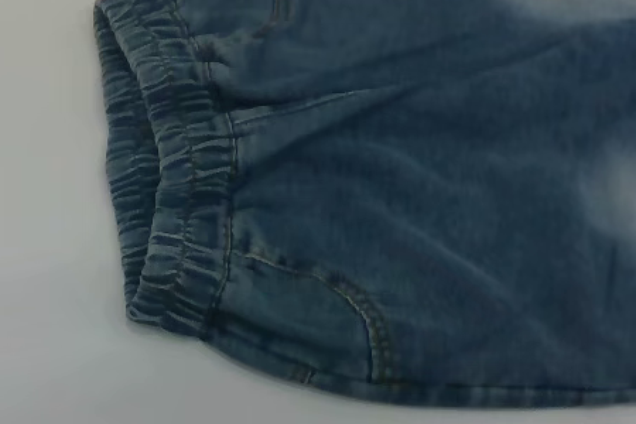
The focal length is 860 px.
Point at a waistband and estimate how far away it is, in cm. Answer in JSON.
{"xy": [168, 132], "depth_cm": 47.7}
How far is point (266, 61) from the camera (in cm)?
49.8
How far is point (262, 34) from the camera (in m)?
0.509
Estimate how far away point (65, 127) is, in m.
0.522
